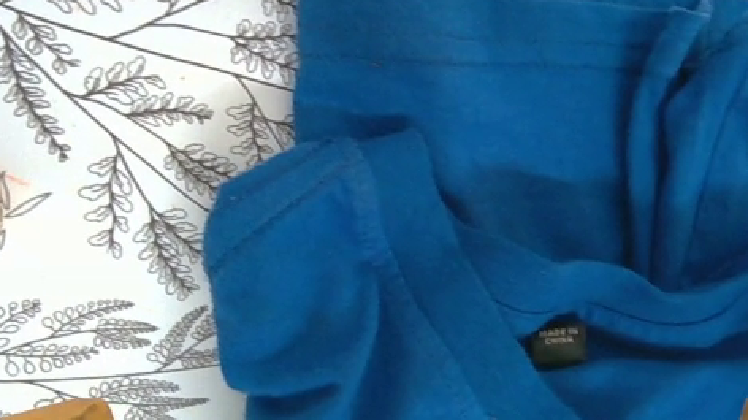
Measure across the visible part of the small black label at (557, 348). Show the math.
Physical size ≈ 1.3 cm
Opposite edges: (551, 323), (562, 368)
Size in pixels = √((562 − 551)² + (368 − 323)²) = 46 px
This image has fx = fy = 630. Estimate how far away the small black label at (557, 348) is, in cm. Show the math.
Distance = focal length × physical size / size in pixels = 630 × 1.3 / 46 = 17.8 cm
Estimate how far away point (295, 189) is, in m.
0.136
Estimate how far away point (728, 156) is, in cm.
18.0
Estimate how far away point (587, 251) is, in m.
0.179
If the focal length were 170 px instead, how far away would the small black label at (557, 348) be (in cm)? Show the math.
Distance = focal length × physical size / size in pixels = 170 × 1.3 / 46 = 4.8 cm
